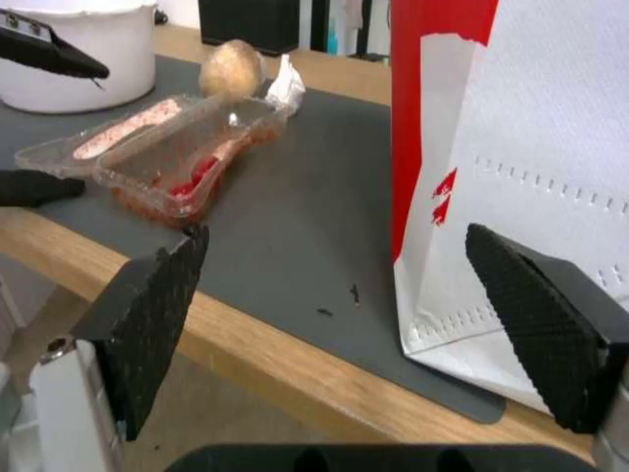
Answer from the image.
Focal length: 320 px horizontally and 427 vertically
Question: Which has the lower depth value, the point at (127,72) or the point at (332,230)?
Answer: the point at (332,230)

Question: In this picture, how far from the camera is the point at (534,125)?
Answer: approx. 14 cm

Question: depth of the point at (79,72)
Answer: approx. 23 cm

